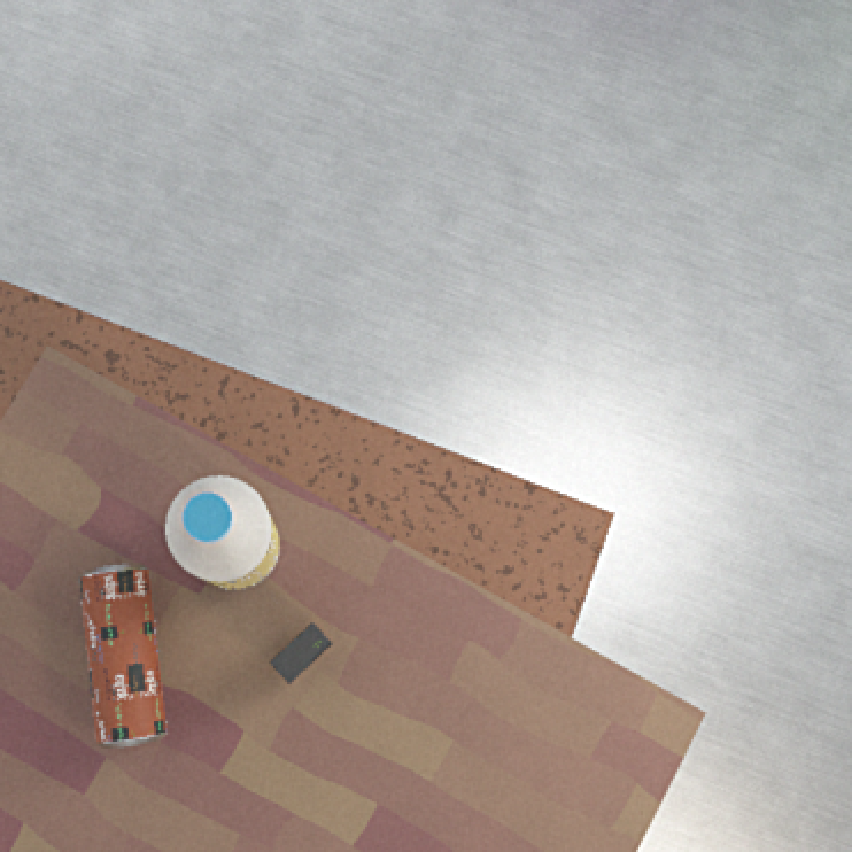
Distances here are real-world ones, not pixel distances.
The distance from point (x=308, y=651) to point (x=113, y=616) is 14.9 cm.
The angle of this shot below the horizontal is 78 deg.
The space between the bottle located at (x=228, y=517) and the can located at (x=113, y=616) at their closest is 3.4 cm.
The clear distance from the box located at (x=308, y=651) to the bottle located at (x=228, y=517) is 5.2 cm.
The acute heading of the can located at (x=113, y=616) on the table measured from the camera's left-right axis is 81 deg.
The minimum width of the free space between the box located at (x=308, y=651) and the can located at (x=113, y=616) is 8.6 cm.
